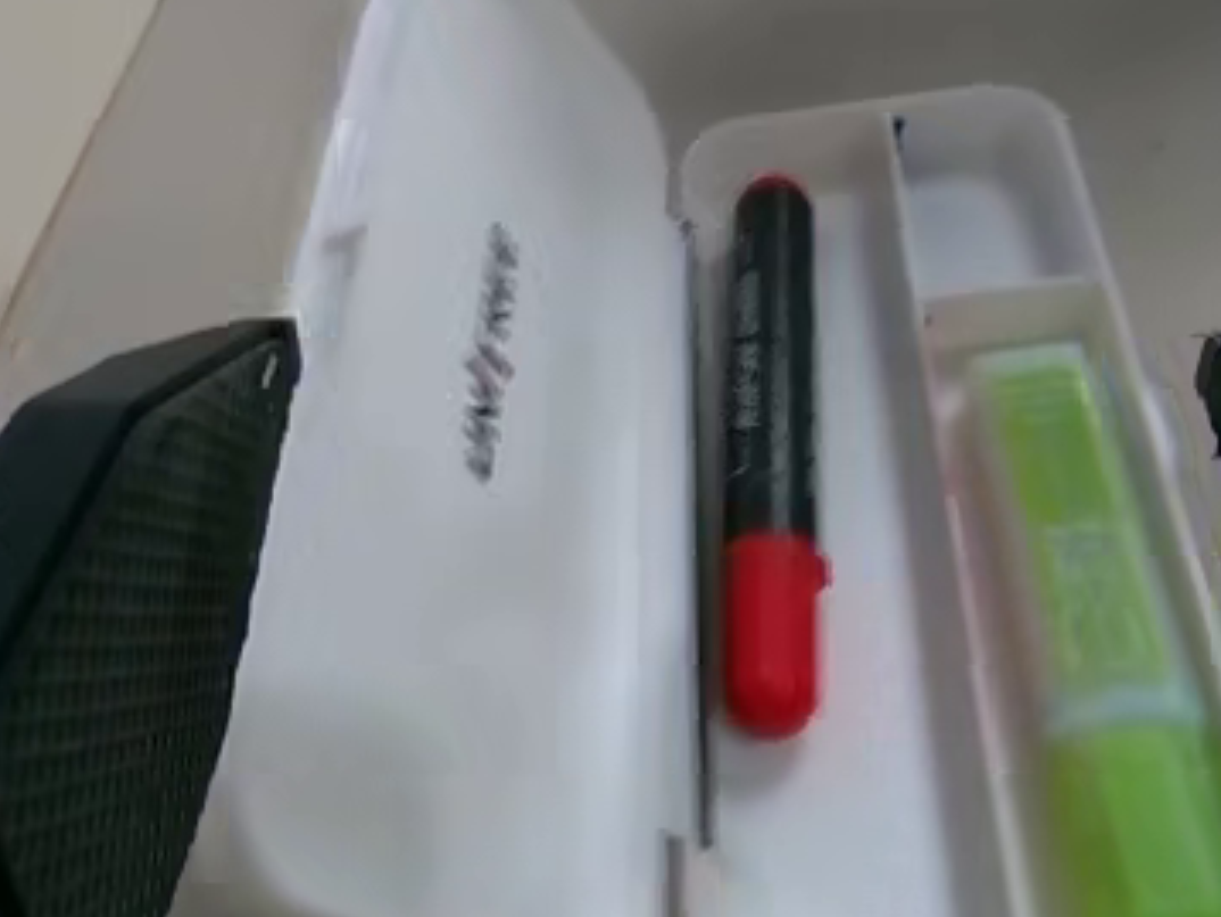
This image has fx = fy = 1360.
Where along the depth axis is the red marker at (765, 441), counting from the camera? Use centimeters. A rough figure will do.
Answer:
Approx. 24 cm
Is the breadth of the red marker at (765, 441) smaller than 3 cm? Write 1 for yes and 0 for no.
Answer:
1
